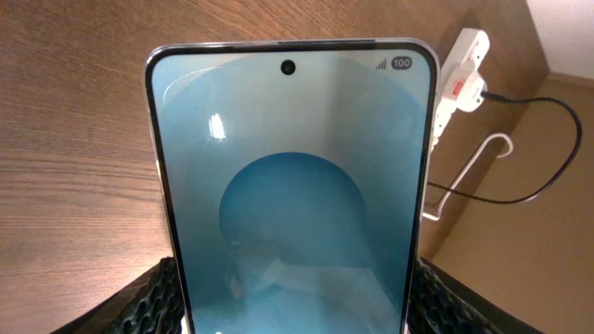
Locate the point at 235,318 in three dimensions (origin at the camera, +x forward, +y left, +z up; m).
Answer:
(0.093, 0.019, -0.047)

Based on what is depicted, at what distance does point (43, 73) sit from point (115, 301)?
0.611 feet

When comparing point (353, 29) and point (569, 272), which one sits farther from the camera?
point (569, 272)

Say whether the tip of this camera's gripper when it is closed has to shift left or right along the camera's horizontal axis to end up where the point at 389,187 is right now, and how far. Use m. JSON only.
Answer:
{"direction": "right", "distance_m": 0.026}

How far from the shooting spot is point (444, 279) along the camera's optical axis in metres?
0.07

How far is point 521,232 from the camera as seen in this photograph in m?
0.71

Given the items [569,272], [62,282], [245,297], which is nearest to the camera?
[245,297]

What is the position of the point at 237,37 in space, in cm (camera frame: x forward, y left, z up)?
(24.2, 4.9, 10.5)

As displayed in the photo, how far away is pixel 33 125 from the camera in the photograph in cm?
19.0

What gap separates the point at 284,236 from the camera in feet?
0.28

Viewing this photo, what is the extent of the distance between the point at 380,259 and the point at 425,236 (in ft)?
2.32

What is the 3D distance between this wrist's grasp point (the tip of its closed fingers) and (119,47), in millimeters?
193

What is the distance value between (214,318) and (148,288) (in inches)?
1.12

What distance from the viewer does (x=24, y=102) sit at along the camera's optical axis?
183 millimetres

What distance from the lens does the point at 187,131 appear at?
77 mm

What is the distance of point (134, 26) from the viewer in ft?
0.65

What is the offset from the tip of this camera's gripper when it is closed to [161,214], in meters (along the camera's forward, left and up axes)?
(0.178, 0.123, -0.010)

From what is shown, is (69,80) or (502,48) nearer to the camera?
(69,80)

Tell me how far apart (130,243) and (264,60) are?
0.852 ft

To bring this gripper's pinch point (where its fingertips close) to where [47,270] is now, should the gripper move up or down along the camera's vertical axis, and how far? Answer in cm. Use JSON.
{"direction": "down", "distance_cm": 4.8}

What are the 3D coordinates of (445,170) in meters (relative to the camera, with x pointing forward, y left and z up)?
(0.603, -0.296, -0.006)

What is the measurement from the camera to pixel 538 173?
70.4 cm

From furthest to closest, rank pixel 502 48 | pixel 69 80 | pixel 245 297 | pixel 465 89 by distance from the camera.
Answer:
pixel 502 48 > pixel 465 89 > pixel 69 80 > pixel 245 297

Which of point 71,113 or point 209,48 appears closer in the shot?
point 209,48

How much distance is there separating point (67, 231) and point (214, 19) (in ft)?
0.65

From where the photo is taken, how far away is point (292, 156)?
0.08m
